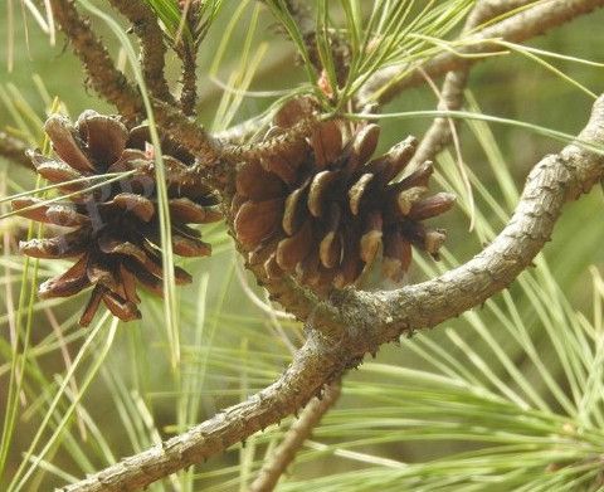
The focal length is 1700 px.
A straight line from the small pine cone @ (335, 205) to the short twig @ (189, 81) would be 2 inches long.
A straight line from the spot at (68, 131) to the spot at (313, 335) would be 3 inches long.
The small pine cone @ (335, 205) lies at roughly 17 inches from the camera.
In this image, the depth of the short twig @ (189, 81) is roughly 16 inches.
